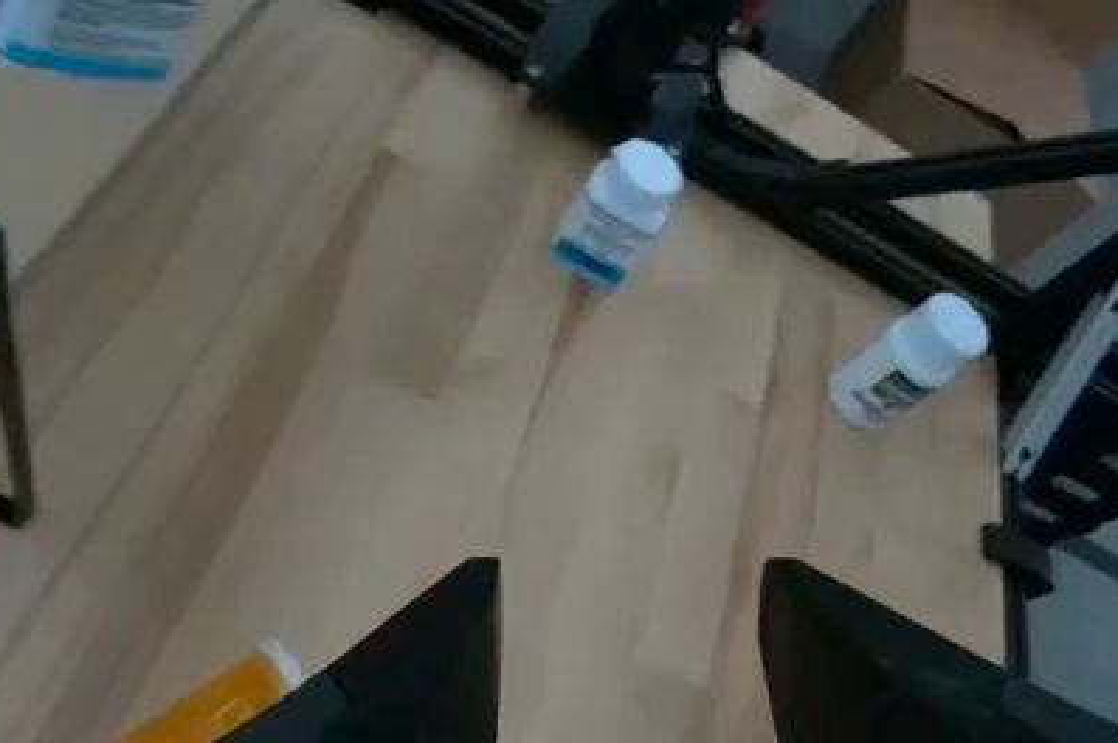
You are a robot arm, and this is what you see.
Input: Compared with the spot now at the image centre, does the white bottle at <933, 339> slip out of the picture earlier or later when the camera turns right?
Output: later
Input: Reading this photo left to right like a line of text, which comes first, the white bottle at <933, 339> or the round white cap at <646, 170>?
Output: the round white cap
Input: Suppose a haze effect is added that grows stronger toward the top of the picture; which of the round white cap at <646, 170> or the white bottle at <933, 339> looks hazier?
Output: the round white cap
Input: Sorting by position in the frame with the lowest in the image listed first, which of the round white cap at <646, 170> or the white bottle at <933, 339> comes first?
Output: the white bottle
